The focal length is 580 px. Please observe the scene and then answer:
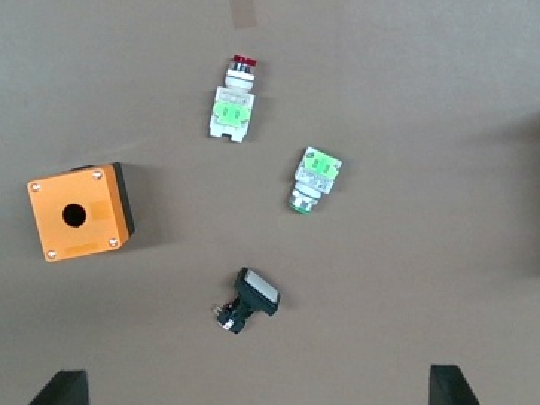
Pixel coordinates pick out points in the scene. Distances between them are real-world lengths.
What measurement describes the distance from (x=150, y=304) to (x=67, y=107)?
220 mm

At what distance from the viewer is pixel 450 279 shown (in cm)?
62.2

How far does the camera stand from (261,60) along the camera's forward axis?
579 millimetres

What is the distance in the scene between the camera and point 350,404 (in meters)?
0.645

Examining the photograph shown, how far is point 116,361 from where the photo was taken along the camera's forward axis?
633 millimetres

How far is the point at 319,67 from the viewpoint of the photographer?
581mm

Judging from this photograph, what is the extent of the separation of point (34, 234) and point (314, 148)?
0.301 meters

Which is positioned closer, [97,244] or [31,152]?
[97,244]

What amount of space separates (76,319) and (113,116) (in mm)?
217

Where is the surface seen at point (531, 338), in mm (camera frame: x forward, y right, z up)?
(635, 291, -151)

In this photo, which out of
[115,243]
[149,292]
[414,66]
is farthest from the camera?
[149,292]

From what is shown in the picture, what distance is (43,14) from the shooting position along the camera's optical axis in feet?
1.866

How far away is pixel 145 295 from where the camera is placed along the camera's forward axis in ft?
2.036

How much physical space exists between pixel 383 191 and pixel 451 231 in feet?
0.286

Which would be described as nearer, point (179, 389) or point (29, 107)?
point (29, 107)

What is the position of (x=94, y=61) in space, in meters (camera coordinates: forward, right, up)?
(0.578, -0.175, 0.141)

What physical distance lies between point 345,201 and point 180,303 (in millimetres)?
204

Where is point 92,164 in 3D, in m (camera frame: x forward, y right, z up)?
(0.596, -0.180, 0.039)

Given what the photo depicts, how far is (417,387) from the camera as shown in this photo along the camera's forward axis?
2.110 ft

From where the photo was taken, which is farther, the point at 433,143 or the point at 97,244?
the point at 433,143

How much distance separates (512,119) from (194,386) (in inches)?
17.46

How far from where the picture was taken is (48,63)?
578 millimetres

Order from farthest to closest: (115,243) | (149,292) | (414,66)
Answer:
(149,292)
(414,66)
(115,243)
